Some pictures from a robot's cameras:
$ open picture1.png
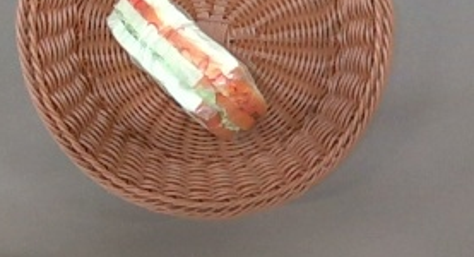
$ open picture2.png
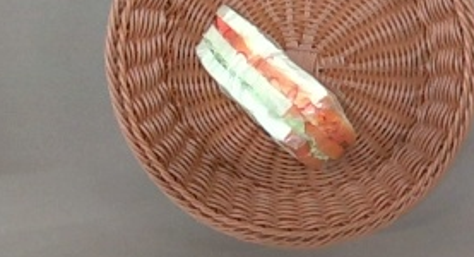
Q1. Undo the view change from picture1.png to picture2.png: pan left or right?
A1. Right.

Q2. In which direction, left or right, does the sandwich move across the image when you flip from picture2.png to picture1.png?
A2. Left.

